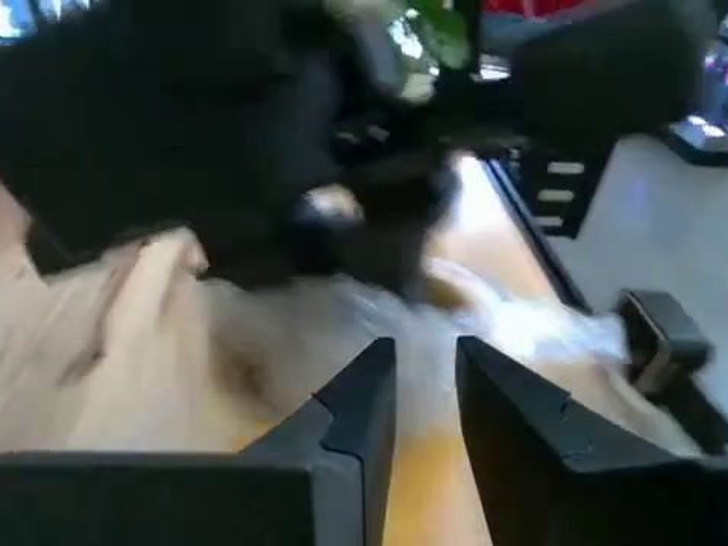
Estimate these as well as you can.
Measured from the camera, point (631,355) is 10 inches away.
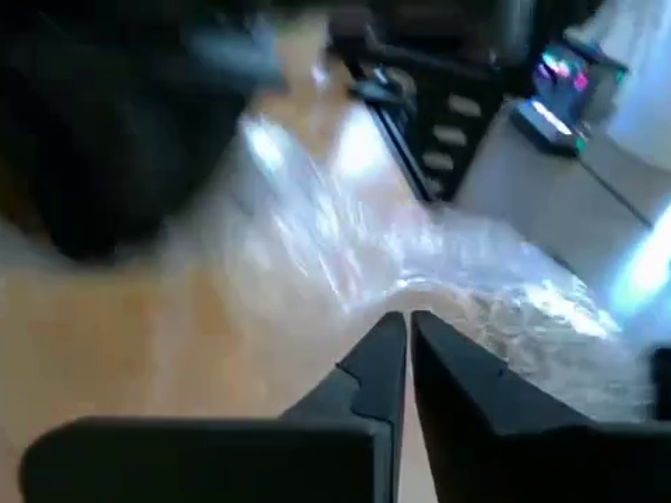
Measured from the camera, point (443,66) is 22 inches away.
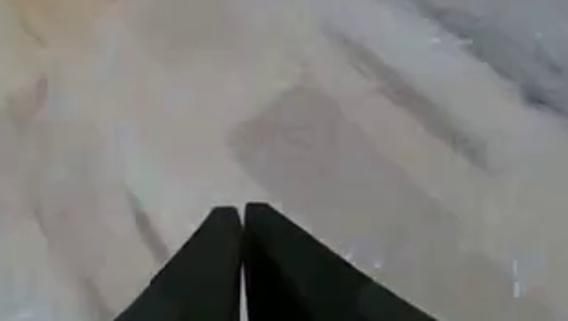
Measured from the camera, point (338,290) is 3 inches away.
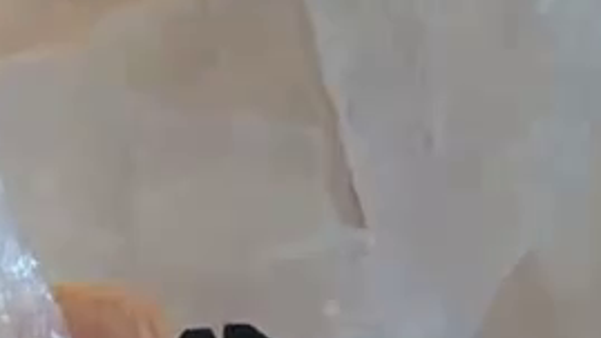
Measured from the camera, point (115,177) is 13 inches away.
